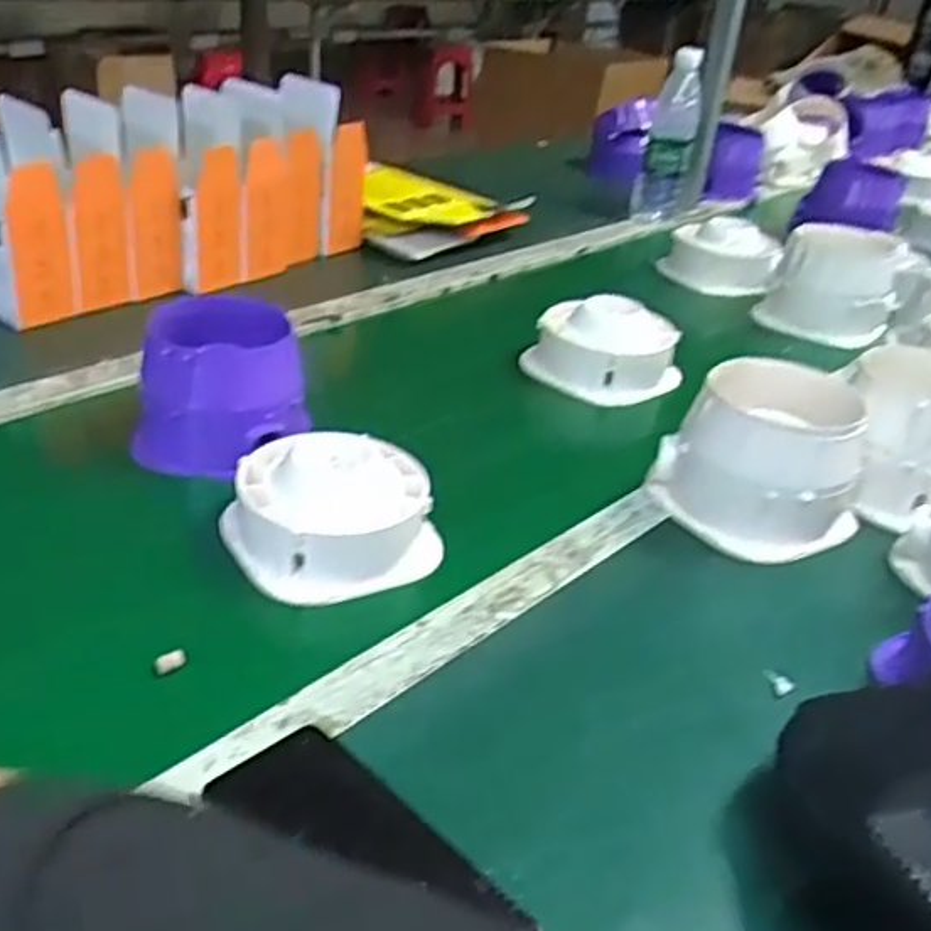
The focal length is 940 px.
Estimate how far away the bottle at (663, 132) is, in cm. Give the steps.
Edge pixels: (694, 46), (650, 218)
True span ~ 26.0 cm
Span in pixels = sqrt((694 - 650)**2 + (218 - 46)**2) = 178 px
Distance = focal length * true span / span in pixels = 940 * 26.0 / 178 = 137.3 cm
